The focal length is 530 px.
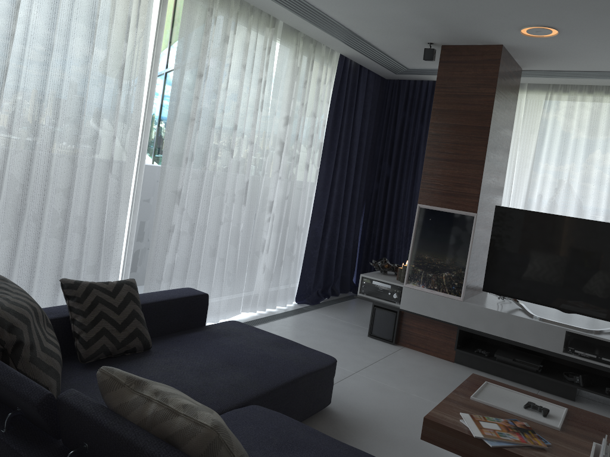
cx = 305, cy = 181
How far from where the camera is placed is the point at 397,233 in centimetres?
600

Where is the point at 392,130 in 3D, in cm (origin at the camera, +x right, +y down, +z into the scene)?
(101, -59, 610)

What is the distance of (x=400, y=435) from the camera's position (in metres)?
2.84

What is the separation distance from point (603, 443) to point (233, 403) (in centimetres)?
157

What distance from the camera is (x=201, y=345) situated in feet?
9.31

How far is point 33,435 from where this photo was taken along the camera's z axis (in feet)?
5.13

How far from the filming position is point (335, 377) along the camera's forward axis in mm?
3523

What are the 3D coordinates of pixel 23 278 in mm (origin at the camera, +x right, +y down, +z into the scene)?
(-1579, 546, 2951)

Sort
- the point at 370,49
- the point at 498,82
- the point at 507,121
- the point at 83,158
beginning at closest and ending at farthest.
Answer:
1. the point at 83,158
2. the point at 498,82
3. the point at 507,121
4. the point at 370,49

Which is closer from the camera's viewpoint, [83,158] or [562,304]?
[83,158]

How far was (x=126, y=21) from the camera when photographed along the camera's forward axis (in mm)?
3232

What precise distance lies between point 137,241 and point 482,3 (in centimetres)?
284

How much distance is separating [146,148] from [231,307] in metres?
1.58

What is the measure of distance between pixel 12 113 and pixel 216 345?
1.64 meters

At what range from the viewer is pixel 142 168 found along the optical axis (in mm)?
3622

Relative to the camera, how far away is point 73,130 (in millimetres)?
3058

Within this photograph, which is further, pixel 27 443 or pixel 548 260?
pixel 548 260

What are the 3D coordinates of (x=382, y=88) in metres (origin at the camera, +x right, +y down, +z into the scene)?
(0.92, -1.10, 6.22)

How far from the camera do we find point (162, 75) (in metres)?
3.78

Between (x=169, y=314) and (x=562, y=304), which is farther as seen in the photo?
(x=562, y=304)

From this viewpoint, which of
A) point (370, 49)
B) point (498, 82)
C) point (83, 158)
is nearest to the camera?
point (83, 158)

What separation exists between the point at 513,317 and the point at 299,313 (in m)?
1.92

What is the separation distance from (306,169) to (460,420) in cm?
304
